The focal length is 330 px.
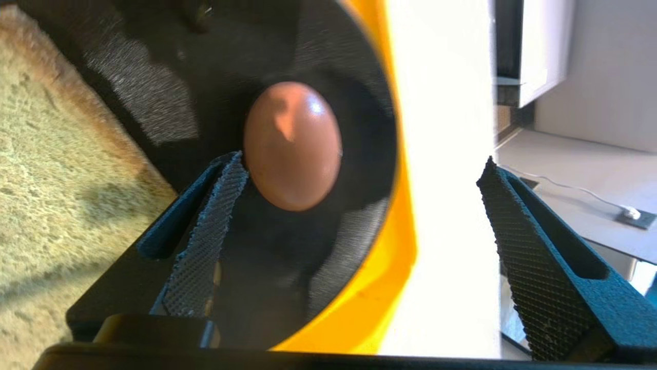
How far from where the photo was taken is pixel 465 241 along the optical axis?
0.310 meters

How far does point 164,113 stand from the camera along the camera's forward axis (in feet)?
0.435

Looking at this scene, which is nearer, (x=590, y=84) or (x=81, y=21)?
(x=81, y=21)

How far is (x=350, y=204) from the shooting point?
7.43 inches

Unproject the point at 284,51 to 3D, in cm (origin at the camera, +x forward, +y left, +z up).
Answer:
(14.8, 2.1, 6.0)

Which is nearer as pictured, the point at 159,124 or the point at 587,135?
the point at 159,124

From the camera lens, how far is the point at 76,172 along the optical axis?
0.112 meters

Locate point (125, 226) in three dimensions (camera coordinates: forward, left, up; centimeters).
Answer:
(12.5, 7.8, -1.5)

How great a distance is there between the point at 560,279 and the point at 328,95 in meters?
0.123

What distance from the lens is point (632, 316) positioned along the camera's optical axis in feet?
0.214

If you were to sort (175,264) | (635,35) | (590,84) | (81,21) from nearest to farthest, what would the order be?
(175,264) → (81,21) → (635,35) → (590,84)

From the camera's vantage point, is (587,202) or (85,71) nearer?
(85,71)

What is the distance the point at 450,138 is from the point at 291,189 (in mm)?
160

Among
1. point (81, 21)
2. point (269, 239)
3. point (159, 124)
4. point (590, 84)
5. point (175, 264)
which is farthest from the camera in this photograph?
point (590, 84)

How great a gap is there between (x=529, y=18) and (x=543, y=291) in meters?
1.295

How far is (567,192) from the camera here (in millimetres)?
1214

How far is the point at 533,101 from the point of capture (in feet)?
5.090

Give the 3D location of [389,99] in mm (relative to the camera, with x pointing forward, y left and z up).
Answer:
(178, -32, 47)

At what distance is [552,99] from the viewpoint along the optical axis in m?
1.459

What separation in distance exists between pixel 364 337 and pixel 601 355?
18.1cm

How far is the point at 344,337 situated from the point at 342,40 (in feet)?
0.617

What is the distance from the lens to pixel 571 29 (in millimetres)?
1242

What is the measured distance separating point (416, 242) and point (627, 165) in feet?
4.773
